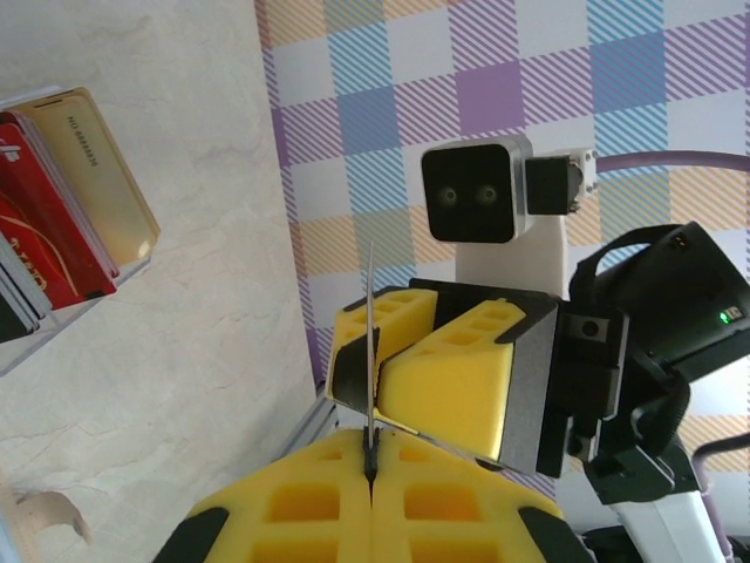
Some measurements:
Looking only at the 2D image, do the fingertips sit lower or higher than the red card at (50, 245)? In the 2D image, the fingertips appear lower than the red card at (50, 245).
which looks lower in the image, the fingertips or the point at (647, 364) The fingertips are lower in the image.
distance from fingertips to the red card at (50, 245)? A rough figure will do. Estimated at 21 cm.
